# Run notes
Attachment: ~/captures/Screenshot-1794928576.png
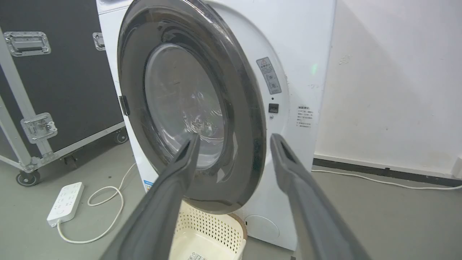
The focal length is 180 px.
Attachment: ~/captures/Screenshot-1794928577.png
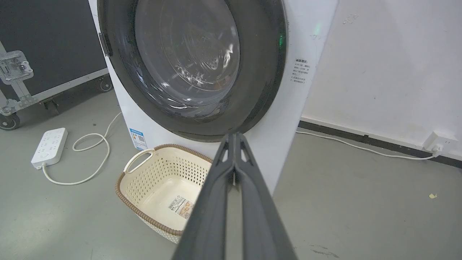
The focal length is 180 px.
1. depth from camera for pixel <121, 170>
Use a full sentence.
The range from the camera to pixel <121, 170> is 712 mm.
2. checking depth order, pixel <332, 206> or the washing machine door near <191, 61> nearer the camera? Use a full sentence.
In the depth comparison of pixel <332, 206> and the washing machine door near <191, 61>, the closer one is the washing machine door near <191, 61>.
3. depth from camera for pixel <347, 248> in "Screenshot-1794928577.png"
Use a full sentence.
The depth of pixel <347, 248> in "Screenshot-1794928577.png" is 522 mm.
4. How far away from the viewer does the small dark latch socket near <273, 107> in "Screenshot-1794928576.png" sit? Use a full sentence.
From the lens, the small dark latch socket near <273, 107> in "Screenshot-1794928576.png" is about 407 mm away.
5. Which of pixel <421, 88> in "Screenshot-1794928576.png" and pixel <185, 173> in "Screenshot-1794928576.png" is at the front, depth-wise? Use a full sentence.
From the camera's viewpoint, the closer of pixel <421, 88> in "Screenshot-1794928576.png" and pixel <185, 173> in "Screenshot-1794928576.png" is pixel <185, 173> in "Screenshot-1794928576.png".
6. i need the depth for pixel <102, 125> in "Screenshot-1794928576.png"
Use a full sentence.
The depth at pixel <102, 125> in "Screenshot-1794928576.png" is 1150 mm.
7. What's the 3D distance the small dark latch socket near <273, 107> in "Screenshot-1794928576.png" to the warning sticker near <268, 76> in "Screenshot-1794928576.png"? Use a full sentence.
The distance of the small dark latch socket near <273, 107> in "Screenshot-1794928576.png" from the warning sticker near <268, 76> in "Screenshot-1794928576.png" is about 72 mm.
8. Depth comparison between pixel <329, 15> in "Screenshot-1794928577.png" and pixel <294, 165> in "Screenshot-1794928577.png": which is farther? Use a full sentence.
Out of pixel <329, 15> in "Screenshot-1794928577.png" and pixel <294, 165> in "Screenshot-1794928577.png", the one further from the camera is pixel <294, 165> in "Screenshot-1794928577.png".
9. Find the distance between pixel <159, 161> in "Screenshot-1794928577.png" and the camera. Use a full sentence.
From the lens, pixel <159, 161> in "Screenshot-1794928577.png" is about 634 mm away.
